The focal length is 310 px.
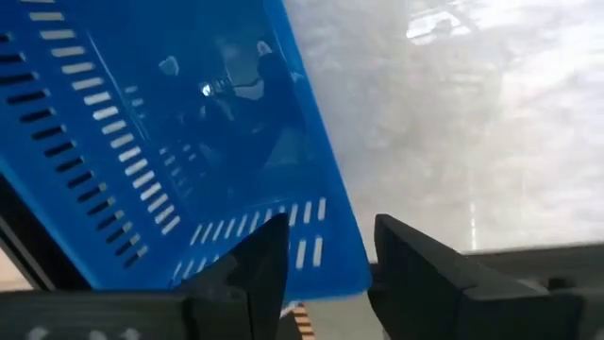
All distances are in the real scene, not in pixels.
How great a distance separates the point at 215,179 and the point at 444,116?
5.41 inches

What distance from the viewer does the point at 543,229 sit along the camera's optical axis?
0.167 m

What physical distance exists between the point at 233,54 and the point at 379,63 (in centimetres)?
7.5

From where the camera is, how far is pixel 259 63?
6.26 inches

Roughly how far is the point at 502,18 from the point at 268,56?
4.17 inches

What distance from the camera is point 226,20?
0.152 meters

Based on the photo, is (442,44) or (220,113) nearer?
(442,44)

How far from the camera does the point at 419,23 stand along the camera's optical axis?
0.432 ft

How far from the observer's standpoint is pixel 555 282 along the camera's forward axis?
180mm

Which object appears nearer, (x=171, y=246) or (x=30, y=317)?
(x=30, y=317)

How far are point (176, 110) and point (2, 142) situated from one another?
7.7 centimetres

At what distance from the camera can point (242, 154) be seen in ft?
0.604

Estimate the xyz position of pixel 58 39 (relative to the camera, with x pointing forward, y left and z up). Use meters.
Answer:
(0.157, 0.128, 0.070)

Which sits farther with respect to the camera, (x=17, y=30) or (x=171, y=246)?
(x=171, y=246)

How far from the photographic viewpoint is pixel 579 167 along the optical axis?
0.149 m

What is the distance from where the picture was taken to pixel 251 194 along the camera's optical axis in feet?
0.638

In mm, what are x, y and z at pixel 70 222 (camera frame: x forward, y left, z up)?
(146, 113, -24)
